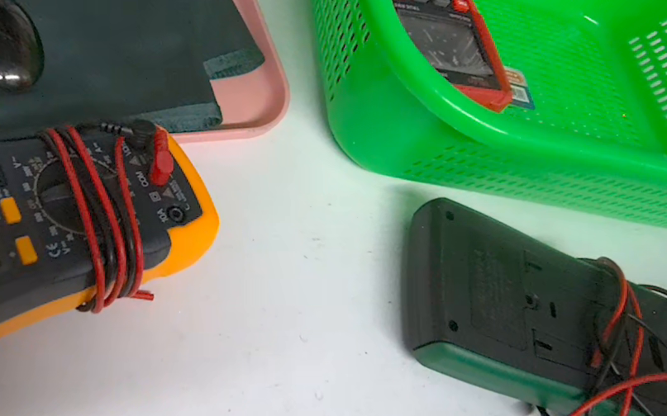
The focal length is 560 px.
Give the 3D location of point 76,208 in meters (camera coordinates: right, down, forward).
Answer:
(-0.098, 0.000, 0.194)

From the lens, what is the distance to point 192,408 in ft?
0.771

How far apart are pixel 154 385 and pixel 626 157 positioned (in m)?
0.236

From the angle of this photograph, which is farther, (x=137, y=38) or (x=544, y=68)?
(x=544, y=68)

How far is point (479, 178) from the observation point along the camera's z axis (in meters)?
0.353

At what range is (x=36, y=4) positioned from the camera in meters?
0.260

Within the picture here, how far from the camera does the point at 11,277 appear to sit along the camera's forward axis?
0.556 ft

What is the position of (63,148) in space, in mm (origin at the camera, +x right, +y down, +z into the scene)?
(-106, -22, 199)

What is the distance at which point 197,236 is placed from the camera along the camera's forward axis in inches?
8.95

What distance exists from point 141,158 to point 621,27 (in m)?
0.465

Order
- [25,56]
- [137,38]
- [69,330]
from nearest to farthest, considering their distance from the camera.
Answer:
[69,330] < [25,56] < [137,38]

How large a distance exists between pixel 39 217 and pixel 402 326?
198mm

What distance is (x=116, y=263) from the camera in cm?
19.5

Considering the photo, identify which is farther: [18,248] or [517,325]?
[517,325]

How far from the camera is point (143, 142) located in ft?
0.751

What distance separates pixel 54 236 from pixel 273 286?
122 mm

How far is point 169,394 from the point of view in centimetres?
23.2
